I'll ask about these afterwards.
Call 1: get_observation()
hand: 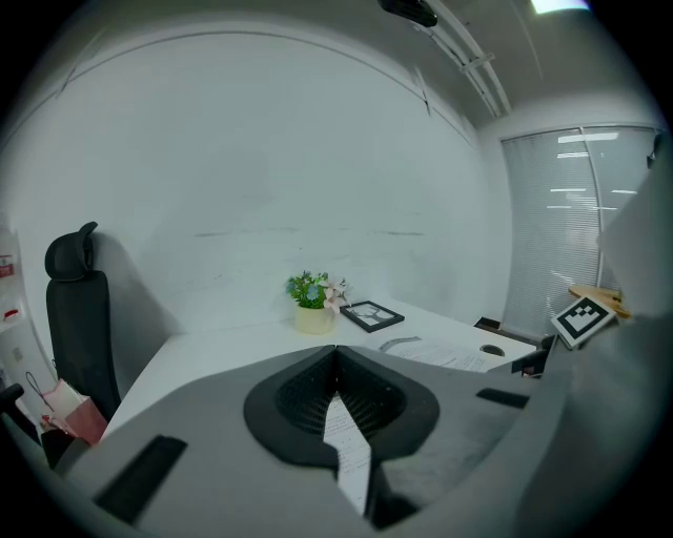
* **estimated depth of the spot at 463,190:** 104.3 centimetres
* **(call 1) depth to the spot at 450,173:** 94.0 centimetres
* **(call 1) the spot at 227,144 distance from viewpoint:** 38.2 centimetres
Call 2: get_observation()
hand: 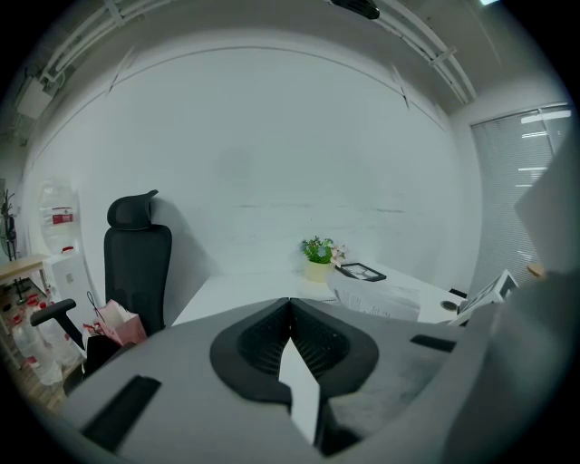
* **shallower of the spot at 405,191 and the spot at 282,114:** the spot at 282,114
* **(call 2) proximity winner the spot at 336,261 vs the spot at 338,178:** the spot at 336,261
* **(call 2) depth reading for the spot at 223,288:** 47.4 centimetres
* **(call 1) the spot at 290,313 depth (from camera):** 54.4 centimetres
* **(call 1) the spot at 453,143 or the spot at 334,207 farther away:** the spot at 453,143
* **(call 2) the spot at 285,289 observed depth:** 48.6 centimetres
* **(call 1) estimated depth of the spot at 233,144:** 39.3 centimetres
